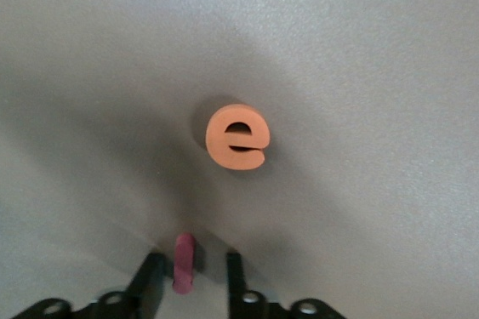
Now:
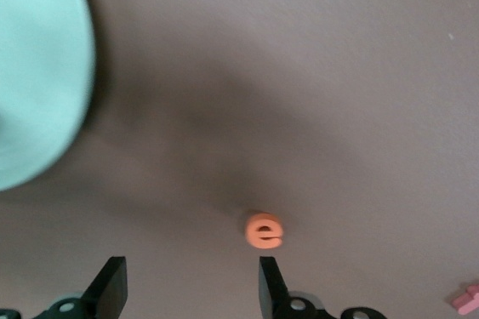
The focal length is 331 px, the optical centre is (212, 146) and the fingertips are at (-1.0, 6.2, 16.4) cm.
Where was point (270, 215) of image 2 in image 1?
[250, 107]
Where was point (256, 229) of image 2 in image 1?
[225, 128]
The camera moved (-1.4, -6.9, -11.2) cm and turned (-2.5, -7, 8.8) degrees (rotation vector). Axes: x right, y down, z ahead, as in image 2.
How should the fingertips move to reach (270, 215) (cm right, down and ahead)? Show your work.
Same point in image 1: (250, 107)
Lens distortion: small
Without the rotation = (250, 107) rotated by (2.5, 7, -8.8) degrees = (284, 83)
Shift in y = 83 - 215 = -132 px
Pixels from centre = 83 - 146 = -63 px
Depth = (focal length * move down - pixels from centre * move ahead) / shift = (331 * (-6.9) - (-63) * (-11.2)) / (-132) = (-2283.9 - 705.6) / (-132) = -2989.5 / (-132) = 22.6 cm
Right of the camera = (x - centre x) * depth / focal length = (270 - 212) * 22.6 / 331 = 4.0 cm
Down from the camera = (y - centre y) * depth / focal length = (215 - 146) * 22.6 / 331 = 4.7 cm
From the fingertips = (right, down, depth) - fingertips = (4.0, 4.7, 22.6) - (-1.0, 6.2, 16.4) = (5.0, -1.5, 6.2) cm
Is that point where the fingertips would close? no
